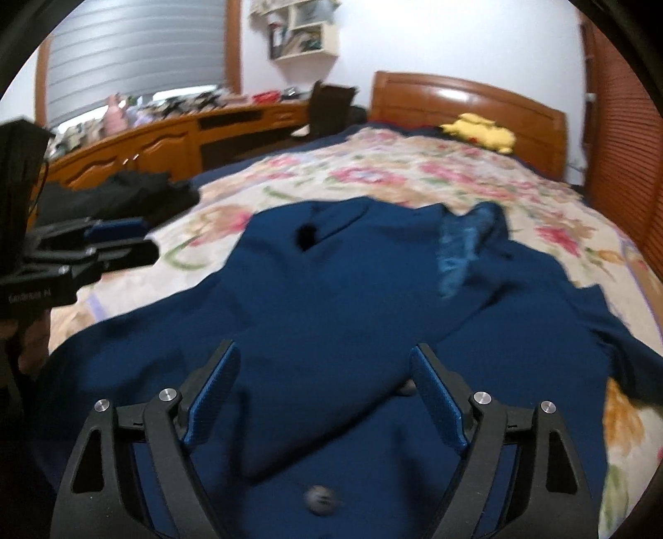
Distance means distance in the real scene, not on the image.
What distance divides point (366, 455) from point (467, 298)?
0.636 ft

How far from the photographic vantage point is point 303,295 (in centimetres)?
23.1

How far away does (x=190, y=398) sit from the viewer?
0.066m

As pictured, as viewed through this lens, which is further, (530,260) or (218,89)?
(218,89)

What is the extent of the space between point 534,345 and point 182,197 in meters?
0.609

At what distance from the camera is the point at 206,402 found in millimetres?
69

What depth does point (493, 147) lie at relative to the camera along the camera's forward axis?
1.093m

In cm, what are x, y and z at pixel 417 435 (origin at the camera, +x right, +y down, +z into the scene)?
(5.9, 10.1, 13.0)

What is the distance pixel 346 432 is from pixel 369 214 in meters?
0.327

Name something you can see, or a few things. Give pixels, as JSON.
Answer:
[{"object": "button", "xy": [319, 500]}]

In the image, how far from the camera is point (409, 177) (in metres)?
0.663

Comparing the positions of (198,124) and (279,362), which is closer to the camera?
(279,362)

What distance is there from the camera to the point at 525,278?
26.0 cm

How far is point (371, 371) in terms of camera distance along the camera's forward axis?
0.168m

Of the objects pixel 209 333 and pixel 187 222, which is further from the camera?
pixel 187 222

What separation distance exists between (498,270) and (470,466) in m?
0.280

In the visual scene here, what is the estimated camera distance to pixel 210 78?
1.286 metres

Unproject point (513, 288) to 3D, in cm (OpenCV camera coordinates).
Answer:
(22.8, 1.6, 24.6)
